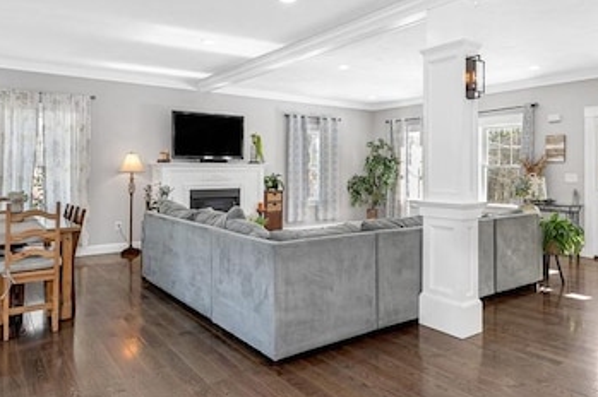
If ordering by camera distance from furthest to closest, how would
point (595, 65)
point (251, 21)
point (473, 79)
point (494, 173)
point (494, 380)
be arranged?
point (494, 173)
point (595, 65)
point (251, 21)
point (473, 79)
point (494, 380)

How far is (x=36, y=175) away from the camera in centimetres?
655

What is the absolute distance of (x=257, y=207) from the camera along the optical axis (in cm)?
824

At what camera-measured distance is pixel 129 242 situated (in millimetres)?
7317

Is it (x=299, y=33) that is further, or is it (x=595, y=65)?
(x=595, y=65)

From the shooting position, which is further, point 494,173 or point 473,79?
point 494,173

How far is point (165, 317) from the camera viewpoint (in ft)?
13.7

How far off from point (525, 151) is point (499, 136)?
0.67 m

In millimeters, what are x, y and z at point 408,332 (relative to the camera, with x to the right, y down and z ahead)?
(857, 1033, 3797)

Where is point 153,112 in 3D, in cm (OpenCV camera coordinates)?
(-227, -137, 752)

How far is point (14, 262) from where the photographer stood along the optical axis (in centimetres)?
377

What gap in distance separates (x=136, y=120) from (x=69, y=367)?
4889 mm

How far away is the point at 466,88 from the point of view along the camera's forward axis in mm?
3526

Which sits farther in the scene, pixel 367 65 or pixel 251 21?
pixel 367 65

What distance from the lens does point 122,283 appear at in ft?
17.6

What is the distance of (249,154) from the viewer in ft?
28.3

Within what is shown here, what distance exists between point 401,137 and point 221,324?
680 cm

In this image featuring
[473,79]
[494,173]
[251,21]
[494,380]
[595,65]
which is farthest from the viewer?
[494,173]

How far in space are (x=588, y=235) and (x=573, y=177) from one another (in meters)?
0.85

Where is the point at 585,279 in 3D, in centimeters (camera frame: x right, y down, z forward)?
(329, 92, 552)

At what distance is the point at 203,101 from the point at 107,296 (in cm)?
411

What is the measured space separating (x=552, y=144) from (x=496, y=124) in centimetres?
107

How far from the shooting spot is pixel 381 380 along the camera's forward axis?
2974 millimetres
